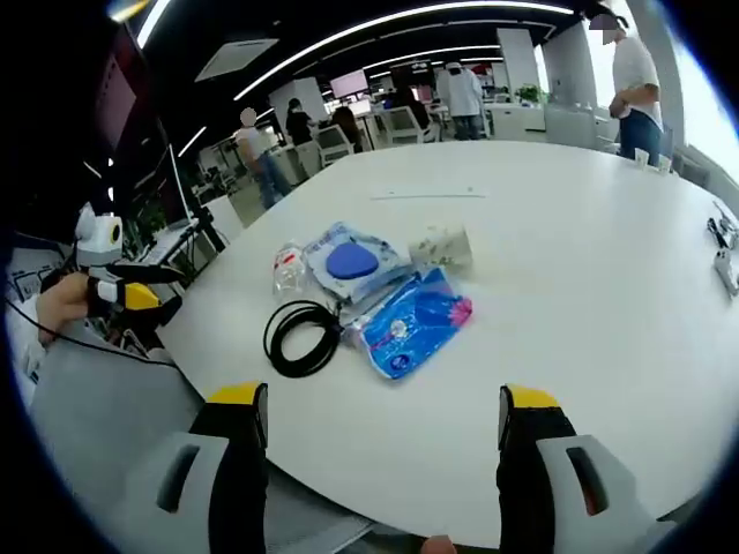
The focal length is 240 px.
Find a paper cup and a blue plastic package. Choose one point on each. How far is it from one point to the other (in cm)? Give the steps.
Paper cup: at (445, 247), depth ≈ 30.4 cm
Blue plastic package: at (424, 314), depth ≈ 27.8 cm
Difference in the image plane ≈ 8.8 cm
Depth difference = 30.4 − 27.8 = 2.6 cm
Total distance = √(difference in the image plane² + depth difference²) = √(8.8² + 2.6²) = 9.2 cm
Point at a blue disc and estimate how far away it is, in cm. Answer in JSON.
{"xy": [350, 260], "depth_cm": 40.3}
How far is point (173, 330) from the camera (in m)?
0.429
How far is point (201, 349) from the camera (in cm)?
35.4
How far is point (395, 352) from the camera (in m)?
0.249
